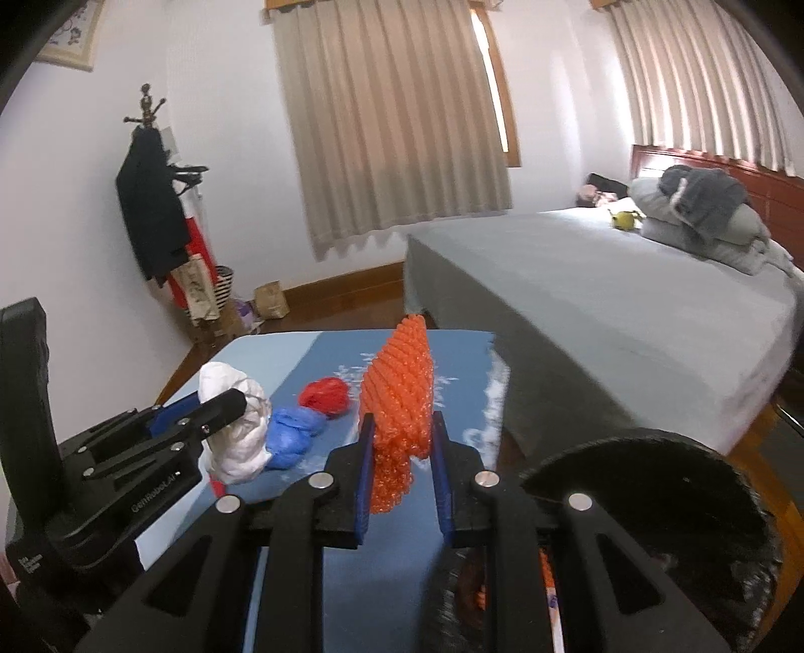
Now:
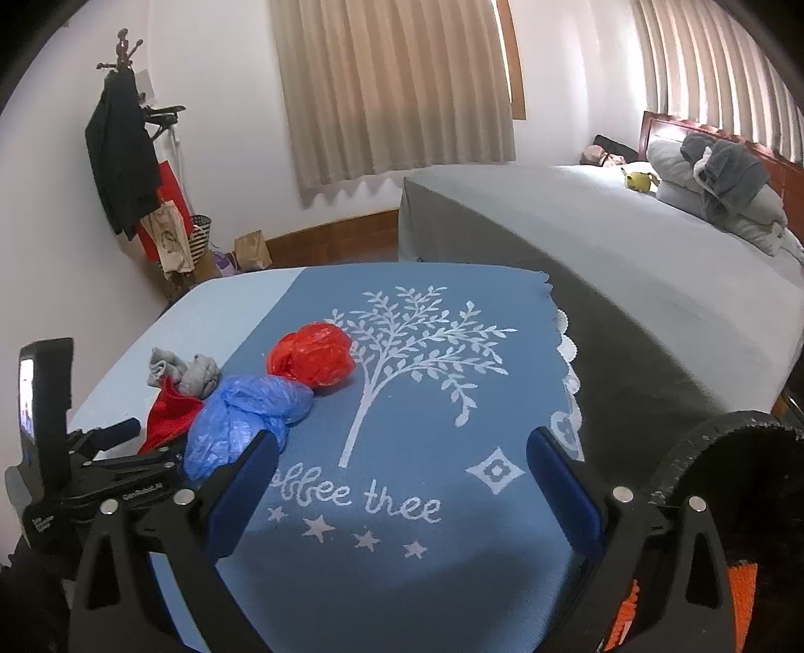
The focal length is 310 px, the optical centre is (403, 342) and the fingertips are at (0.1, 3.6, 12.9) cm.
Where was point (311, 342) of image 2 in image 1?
[325, 388]
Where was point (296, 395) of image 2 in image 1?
[317, 418]
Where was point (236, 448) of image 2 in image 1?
[283, 447]
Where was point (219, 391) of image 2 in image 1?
[272, 413]
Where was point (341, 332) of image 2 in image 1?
[344, 382]
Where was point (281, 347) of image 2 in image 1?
[307, 390]
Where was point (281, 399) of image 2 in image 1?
[308, 420]
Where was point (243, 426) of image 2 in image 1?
[287, 434]
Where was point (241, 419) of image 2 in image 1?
[286, 430]
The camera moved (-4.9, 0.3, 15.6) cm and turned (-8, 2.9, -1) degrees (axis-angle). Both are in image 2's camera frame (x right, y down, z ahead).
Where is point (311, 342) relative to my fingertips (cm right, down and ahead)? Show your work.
Match in image 1: (325, 388)
Lens distortion: small
With the camera's turn undone = (325, 388) rotated by (8, -2.9, 1) degrees = (309, 343)
Disparity in x = 309 - 311 = -2 px, too small to triangulate
Depth ~ 21.2 cm
Right of the camera ~ -6.5 cm
Down from the camera ~ 0.0 cm
From the fingertips = (right, down, depth) - fingertips = (-6.5, 0.0, 21.2) - (0.1, 3.6, 12.9) = (-6.6, -3.6, 8.3) cm
Between the fingers? no
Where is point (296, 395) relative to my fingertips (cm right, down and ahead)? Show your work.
Match in image 1: (317, 418)
Lens distortion: too large to triangulate
Depth ~ 20.4 cm
Right of the camera ~ -7.5 cm
Down from the camera ~ 3.7 cm
From the fingertips = (right, down, depth) - fingertips = (-7.5, 3.7, 20.4) - (0.1, 3.6, 12.9) = (-7.6, 0.1, 7.5) cm
Between the fingers? no
